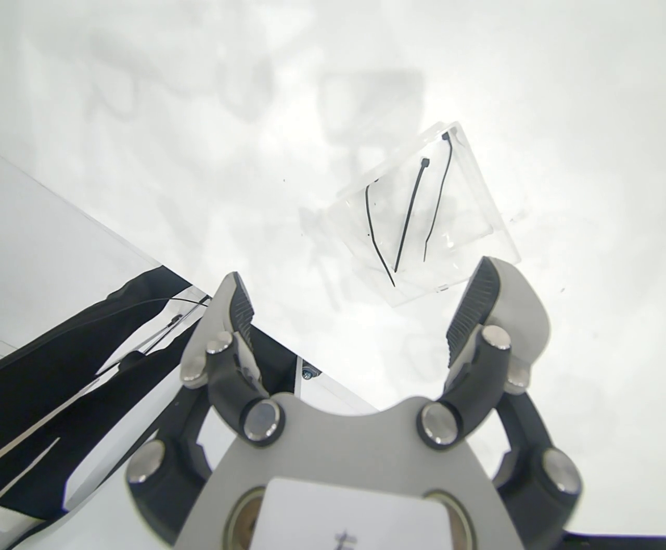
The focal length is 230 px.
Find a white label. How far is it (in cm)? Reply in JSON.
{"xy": [302, 514], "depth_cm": 4.5}
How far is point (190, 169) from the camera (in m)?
0.201
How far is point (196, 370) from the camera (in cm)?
7.4
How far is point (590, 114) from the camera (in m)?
0.132
